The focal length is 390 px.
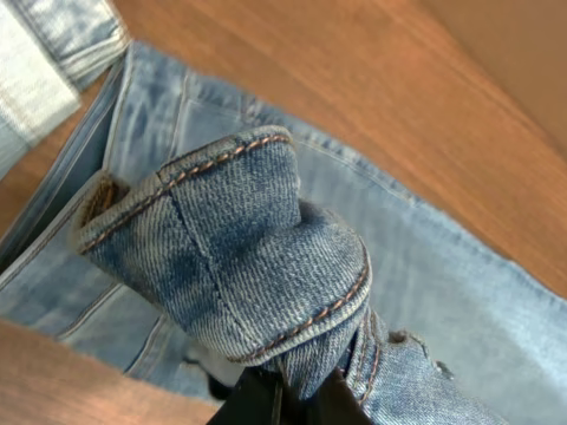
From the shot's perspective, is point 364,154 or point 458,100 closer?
point 364,154

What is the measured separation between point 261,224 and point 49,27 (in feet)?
0.623

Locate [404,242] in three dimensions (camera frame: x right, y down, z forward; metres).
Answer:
(0.107, 0.027, 0.336)

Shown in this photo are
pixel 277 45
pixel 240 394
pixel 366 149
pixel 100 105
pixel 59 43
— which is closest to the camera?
pixel 240 394

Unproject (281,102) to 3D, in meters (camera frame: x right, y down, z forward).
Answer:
(-0.001, -0.086, 0.300)

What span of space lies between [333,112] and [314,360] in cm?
27.1

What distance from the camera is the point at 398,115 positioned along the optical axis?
0.349 meters

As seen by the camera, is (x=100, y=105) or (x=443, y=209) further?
(x=443, y=209)

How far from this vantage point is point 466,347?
0.353 m

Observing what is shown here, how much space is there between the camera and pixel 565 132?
427mm

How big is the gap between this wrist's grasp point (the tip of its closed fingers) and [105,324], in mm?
177

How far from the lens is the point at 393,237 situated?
331 mm

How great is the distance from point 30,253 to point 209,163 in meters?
0.176

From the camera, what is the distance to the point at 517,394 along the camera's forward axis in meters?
0.376

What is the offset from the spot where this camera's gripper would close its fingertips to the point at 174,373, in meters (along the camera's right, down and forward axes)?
(-0.071, 0.068, 0.149)

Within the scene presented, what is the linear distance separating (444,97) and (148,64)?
0.279 m

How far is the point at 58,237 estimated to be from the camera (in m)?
0.214

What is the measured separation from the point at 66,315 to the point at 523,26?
44.0 cm

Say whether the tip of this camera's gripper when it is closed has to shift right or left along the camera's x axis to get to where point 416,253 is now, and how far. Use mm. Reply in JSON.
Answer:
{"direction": "right", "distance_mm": 117}

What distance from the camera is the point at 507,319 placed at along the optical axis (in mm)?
381

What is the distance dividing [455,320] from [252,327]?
0.326 m

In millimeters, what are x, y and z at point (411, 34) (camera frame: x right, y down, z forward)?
(124, -172, 365)

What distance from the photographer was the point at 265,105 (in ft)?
0.958

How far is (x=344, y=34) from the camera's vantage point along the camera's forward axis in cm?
33.2

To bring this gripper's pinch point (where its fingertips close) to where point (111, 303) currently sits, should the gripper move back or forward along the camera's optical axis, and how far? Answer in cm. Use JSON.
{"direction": "forward", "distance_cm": 13.6}

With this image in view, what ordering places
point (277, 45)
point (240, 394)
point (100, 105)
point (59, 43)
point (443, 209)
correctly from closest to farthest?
1. point (240, 394)
2. point (59, 43)
3. point (100, 105)
4. point (277, 45)
5. point (443, 209)

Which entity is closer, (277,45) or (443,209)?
(277,45)
